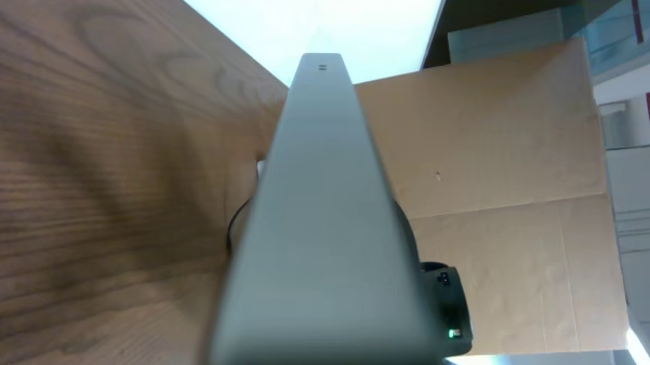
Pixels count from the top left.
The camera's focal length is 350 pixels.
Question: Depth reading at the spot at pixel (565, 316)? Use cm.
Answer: 91.3

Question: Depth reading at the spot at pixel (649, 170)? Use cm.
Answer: 278.7

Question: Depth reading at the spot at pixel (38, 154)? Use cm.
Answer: 23.2

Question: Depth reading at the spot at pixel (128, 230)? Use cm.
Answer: 30.2

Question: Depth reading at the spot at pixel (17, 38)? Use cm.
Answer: 23.2

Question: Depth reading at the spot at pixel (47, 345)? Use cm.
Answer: 21.9

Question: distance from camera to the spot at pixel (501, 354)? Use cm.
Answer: 94.6

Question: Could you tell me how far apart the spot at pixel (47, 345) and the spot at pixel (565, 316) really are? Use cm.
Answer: 109.5

